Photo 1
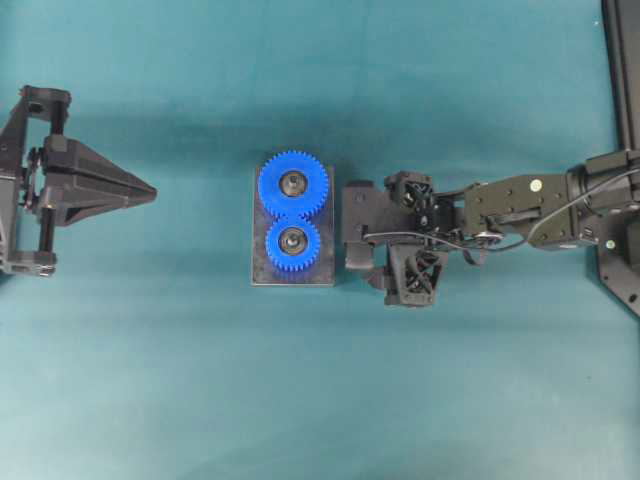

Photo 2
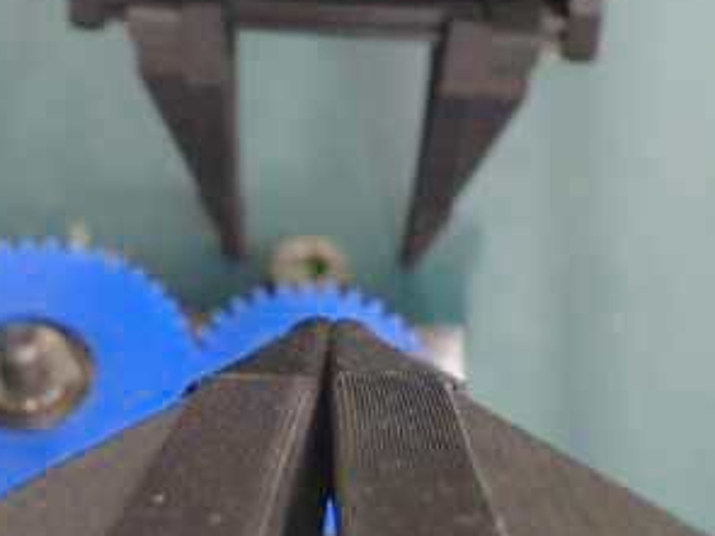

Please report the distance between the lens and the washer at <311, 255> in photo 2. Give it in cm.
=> 45.8 centimetres
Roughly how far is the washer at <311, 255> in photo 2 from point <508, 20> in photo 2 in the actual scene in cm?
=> 10.8 centimetres
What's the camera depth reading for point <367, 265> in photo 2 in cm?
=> 45.9 centimetres
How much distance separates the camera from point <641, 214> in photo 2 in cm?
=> 47.8 centimetres
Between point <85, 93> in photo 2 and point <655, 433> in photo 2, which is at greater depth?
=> point <85, 93> in photo 2
